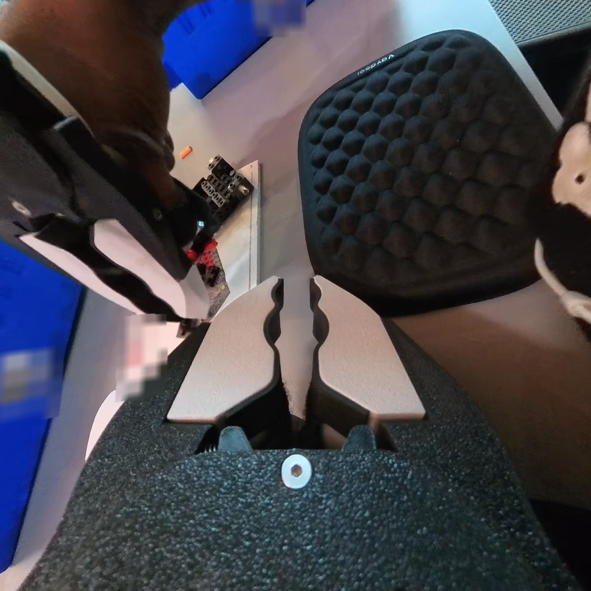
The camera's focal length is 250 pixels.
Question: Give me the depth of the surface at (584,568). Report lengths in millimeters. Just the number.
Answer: 70

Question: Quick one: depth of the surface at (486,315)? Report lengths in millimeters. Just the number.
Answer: 114

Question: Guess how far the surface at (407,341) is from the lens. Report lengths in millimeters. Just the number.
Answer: 85

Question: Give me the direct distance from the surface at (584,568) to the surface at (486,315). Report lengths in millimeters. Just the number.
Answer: 82

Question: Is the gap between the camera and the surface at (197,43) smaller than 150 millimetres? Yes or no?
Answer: no

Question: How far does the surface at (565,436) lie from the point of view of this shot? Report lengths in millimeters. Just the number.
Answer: 91

